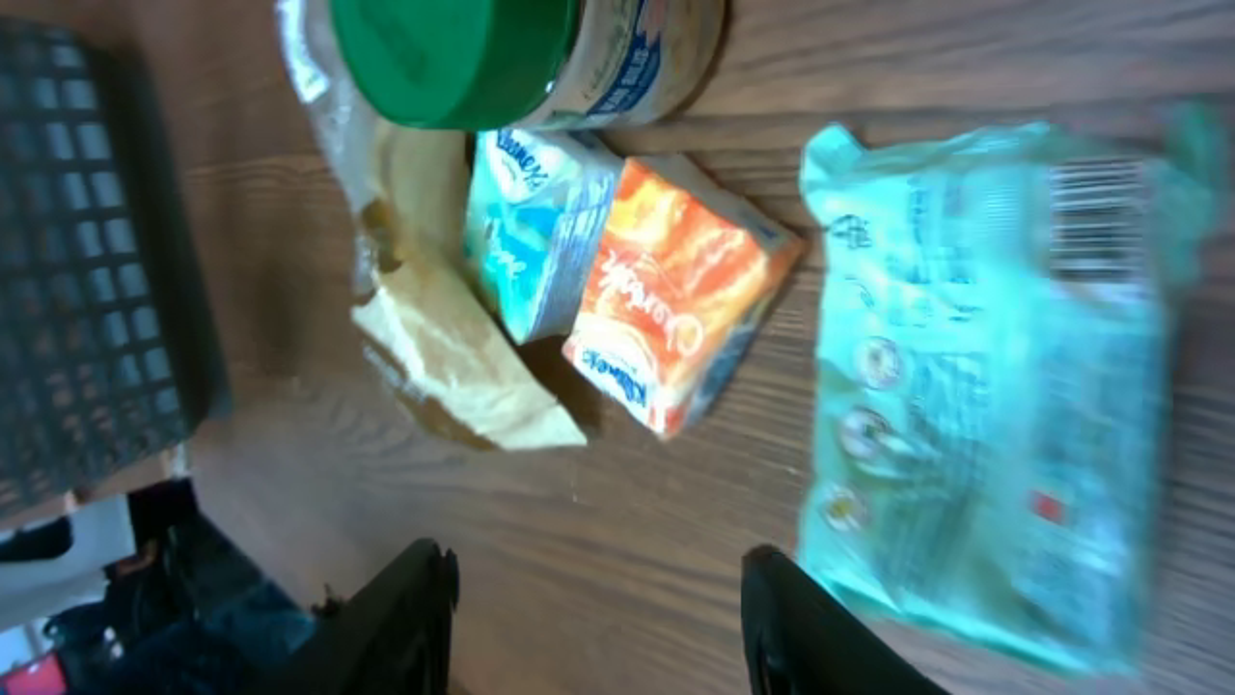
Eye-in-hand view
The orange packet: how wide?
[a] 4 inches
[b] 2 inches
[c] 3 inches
[b]

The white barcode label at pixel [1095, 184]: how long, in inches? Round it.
1 inch

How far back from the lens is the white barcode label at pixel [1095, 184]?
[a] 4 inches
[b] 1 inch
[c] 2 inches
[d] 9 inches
[a]

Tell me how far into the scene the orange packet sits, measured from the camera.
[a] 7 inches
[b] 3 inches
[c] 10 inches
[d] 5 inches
[a]

